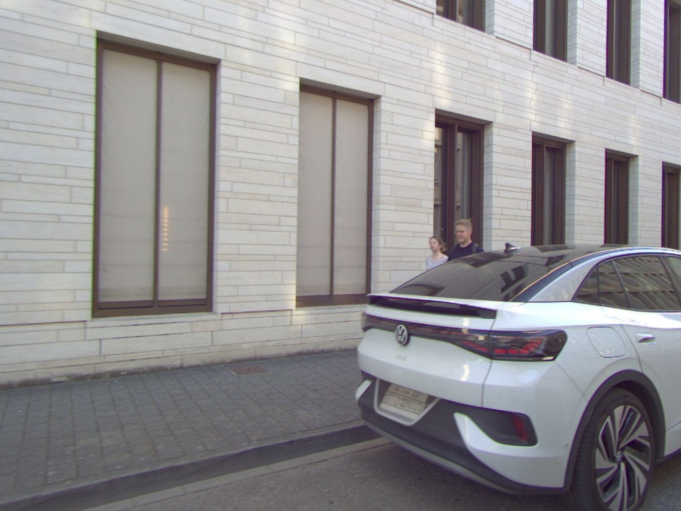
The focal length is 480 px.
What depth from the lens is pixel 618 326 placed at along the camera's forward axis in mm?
2791

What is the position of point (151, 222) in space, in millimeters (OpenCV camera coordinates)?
(-2231, -378, 5794)

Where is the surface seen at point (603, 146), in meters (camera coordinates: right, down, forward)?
(5.75, -2.29, 10.13)

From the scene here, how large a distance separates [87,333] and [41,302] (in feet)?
1.74

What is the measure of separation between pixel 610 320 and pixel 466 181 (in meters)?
6.10

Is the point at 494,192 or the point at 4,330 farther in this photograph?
the point at 494,192

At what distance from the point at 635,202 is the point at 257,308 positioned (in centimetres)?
933

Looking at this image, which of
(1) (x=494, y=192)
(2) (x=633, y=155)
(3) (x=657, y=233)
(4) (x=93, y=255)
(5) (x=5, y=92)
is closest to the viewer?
(5) (x=5, y=92)

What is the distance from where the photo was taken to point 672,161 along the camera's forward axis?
11.6 m

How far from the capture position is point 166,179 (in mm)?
5875

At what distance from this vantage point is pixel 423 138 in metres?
7.55

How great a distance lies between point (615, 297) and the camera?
3.00 metres

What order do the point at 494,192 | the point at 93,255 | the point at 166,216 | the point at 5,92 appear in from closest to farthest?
the point at 5,92 → the point at 93,255 → the point at 166,216 → the point at 494,192

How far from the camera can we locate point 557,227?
9.70m

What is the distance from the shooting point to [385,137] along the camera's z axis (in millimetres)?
7186

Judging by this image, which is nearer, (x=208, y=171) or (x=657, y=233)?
(x=208, y=171)

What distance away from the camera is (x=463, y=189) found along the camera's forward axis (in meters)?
8.64

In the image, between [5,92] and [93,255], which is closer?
[5,92]

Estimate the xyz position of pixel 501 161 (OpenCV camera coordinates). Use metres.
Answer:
(2.91, -1.64, 8.49)

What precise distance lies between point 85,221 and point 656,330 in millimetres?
5351

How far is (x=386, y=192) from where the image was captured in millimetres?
7216

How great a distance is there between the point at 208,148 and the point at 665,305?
16.9 feet

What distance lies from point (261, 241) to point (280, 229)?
0.31 metres
